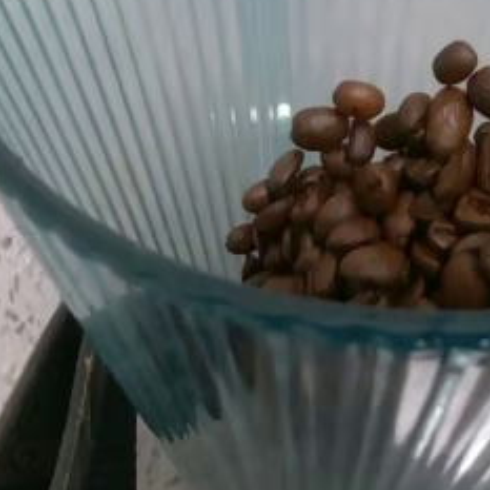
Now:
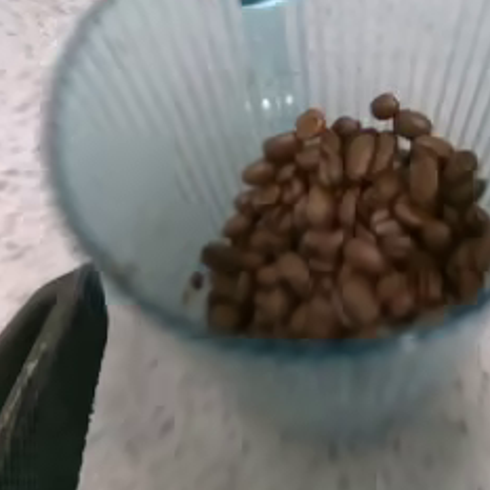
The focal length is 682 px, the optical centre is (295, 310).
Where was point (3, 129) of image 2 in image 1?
hidden
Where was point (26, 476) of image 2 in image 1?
on the gripper
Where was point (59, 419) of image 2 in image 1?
on the gripper
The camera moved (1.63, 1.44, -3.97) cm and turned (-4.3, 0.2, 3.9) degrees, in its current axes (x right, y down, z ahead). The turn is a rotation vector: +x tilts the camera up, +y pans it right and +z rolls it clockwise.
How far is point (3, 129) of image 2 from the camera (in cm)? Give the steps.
Same point in image 1: hidden, so can't triangulate
Depth by eye ≈ 24.4 cm
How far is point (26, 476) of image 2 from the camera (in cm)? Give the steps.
Same point in image 1: it moves with the camera, so can't triangulate
Depth by eye ≈ 8.5 cm
